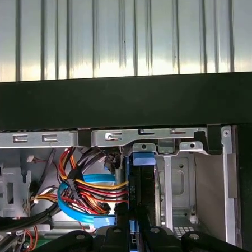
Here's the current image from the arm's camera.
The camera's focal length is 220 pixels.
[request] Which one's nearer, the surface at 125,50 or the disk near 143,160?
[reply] the disk near 143,160
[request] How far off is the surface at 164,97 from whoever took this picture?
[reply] approximately 6.1 inches
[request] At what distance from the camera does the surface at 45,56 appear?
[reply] approximately 13.1 inches
